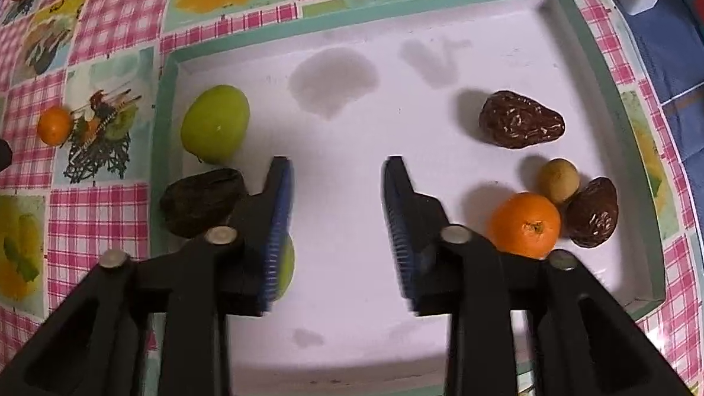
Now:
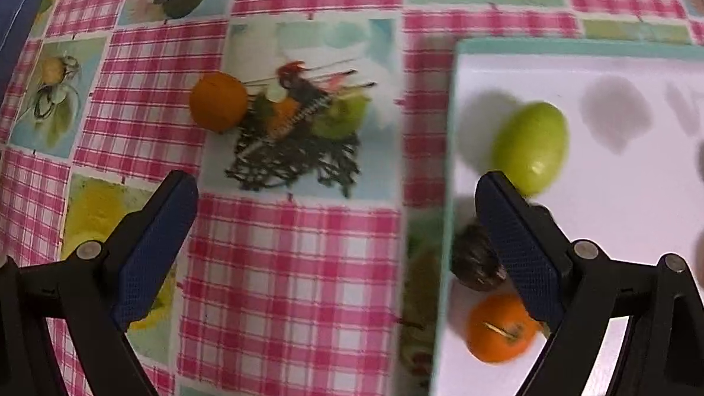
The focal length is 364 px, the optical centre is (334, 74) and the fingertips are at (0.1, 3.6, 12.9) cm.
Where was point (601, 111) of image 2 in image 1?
[314, 83]
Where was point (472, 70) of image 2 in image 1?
[190, 73]
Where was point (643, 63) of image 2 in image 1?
[365, 29]
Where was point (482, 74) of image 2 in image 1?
[200, 75]
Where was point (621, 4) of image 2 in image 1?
out of view
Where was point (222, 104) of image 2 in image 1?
[53, 128]
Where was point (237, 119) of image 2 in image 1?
[66, 137]
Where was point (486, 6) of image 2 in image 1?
[218, 18]
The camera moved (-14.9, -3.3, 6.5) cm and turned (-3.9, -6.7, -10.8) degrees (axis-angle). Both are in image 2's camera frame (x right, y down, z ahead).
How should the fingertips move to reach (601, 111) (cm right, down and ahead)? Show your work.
Match in image 1: (314, 83)
Lens distortion: too large to triangulate
Depth ≈ 17.7 cm
Right of the camera ≈ 16.3 cm
Down from the camera ≈ 2.3 cm
Offset = (right, down, depth) − fingertips = (16.3, 2.3, 17.7) − (0.1, 3.6, 12.9) = (16.2, -1.3, 4.8) cm
Is that point where the fingertips would close? no
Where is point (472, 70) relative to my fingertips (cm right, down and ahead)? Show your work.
Match in image 1: (190, 73)
Lens distortion: small
Corrected for the turn = (190, 73) rotated by (3.9, 6.7, 10.8) degrees = (241, 27)
Parallax in x = 241 − 472 = -231 px
Pixels from centre = 241 − 334 = -93 px
Depth = (focal length × move right − pixels from centre × move ahead) / parallax = (364 × (-14.9) − (-93) × 6.5) / (-231) = (-5423.6 − (-604.5)) / (-231) = -4819.1 / (-231) = 20.9 cm
Right of the camera ≈ 8.4 cm
Down from the camera ≈ -0.2 cm
Offset = (right, down, depth) − fingertips = (8.4, -0.2, 20.9) − (0.1, 3.6, 12.9) = (8.3, -3.8, 8.0) cm
Is that point where the fingertips would close? no
